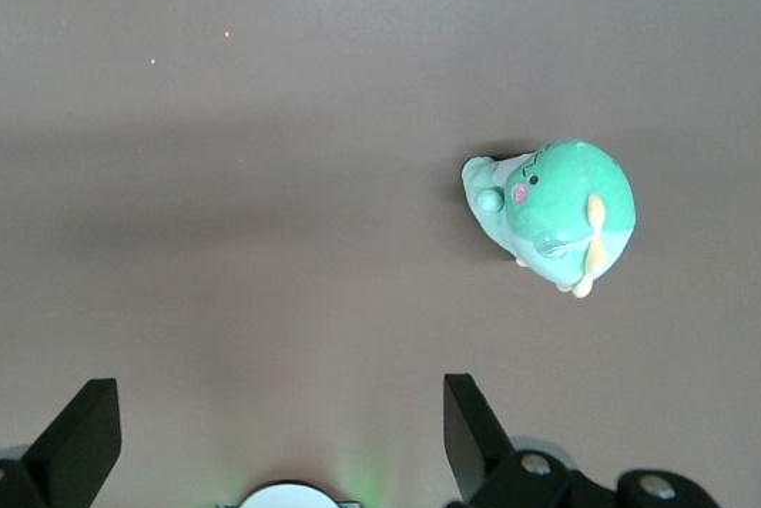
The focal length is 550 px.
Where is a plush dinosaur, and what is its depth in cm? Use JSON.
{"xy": [557, 204], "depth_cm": 44.2}
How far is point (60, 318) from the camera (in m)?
0.656
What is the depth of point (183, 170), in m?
0.607
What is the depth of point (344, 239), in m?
0.626
